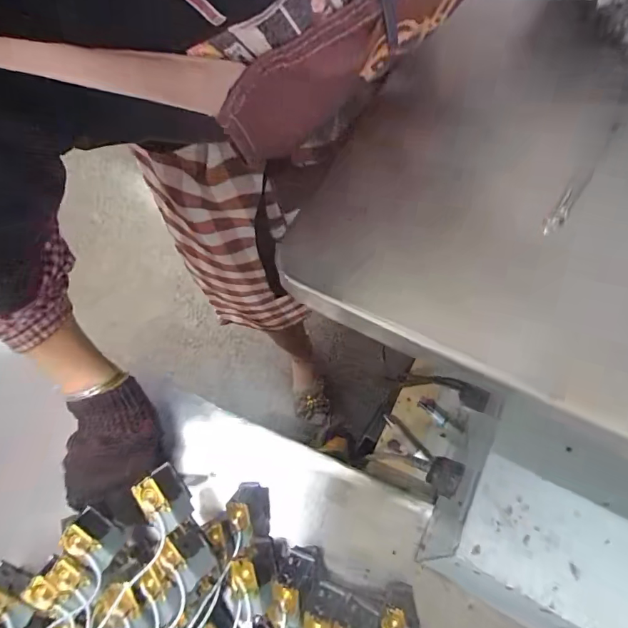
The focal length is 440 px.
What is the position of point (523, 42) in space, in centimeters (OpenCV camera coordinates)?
(18.0, -23.3, 37.5)

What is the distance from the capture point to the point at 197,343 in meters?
1.31

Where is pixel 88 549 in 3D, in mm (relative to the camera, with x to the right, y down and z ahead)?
(-202, 210, 391)

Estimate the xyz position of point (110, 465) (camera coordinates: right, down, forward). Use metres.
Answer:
(-0.203, 0.151, 0.435)

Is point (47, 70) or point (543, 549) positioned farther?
point (543, 549)

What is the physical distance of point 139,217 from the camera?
4.420 ft

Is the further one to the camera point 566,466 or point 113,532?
point 113,532

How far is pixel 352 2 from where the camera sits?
197 mm

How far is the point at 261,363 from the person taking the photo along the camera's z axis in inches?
49.39

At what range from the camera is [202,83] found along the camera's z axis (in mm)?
193

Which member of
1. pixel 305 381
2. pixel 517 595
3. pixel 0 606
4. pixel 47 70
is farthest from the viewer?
pixel 305 381

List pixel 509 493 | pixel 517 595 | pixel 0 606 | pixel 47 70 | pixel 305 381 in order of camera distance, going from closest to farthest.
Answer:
pixel 47 70
pixel 517 595
pixel 509 493
pixel 0 606
pixel 305 381

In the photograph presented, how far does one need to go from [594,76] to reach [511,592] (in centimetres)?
40.1

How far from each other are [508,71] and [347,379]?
0.90m

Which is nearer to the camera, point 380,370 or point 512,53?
point 512,53

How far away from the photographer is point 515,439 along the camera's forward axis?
36.8 centimetres

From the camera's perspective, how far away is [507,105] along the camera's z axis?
39.1 cm

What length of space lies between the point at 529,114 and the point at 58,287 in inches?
17.10

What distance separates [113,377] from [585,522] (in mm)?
432

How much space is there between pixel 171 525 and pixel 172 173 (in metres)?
0.32

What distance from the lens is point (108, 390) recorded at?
43.0 centimetres

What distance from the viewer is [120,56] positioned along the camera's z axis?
0.582 ft

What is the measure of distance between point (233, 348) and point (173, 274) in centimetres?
31.5
